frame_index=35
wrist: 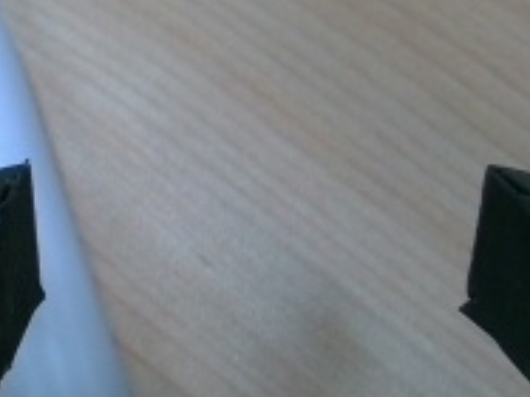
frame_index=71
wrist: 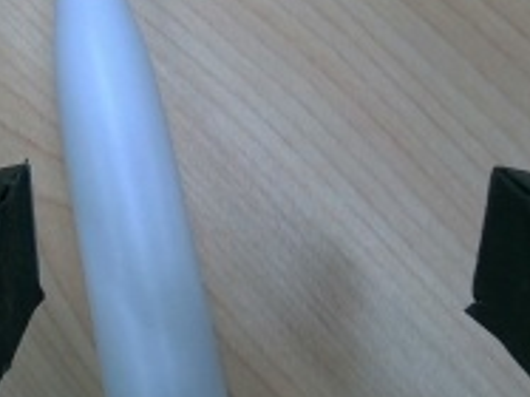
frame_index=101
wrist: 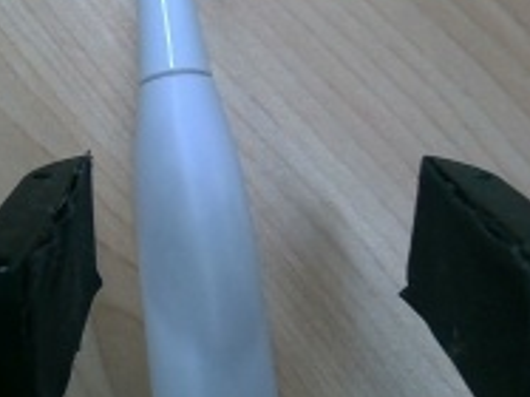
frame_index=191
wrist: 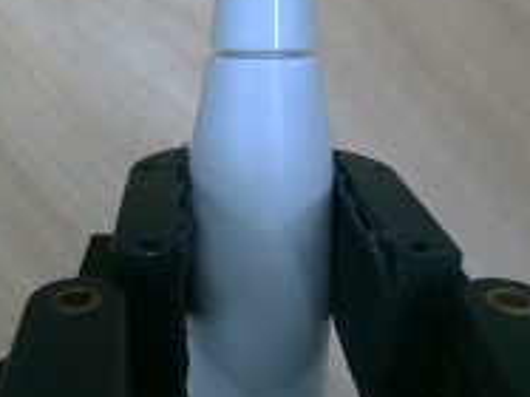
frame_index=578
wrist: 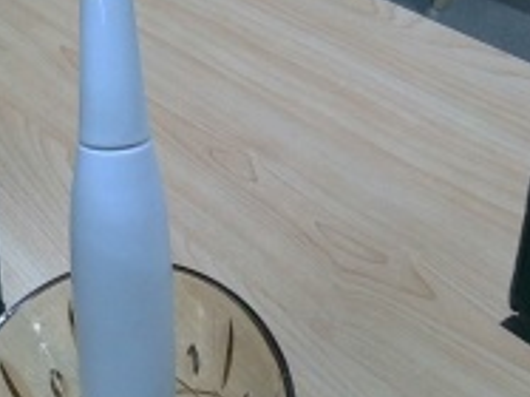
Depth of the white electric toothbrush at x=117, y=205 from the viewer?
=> 5 inches.
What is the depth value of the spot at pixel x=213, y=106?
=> 13 inches.
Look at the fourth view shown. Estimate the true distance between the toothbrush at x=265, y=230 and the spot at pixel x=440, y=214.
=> 4 inches.
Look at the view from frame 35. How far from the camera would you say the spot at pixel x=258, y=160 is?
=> 6 inches.
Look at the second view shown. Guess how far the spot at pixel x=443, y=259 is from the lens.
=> 6 inches.
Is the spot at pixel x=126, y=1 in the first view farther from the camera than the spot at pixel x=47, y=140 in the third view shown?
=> Yes.
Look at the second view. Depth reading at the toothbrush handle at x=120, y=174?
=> 5 inches.
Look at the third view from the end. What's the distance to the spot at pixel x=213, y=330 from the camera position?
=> 5 inches.
